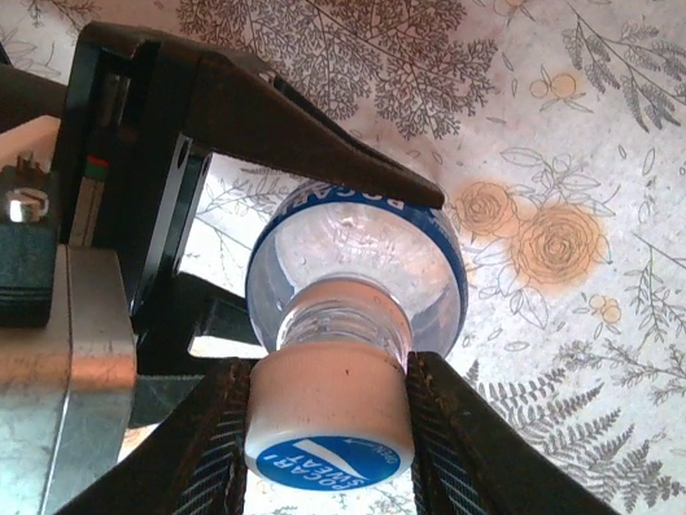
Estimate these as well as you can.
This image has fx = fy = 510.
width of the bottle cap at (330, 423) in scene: 1.1 inches.
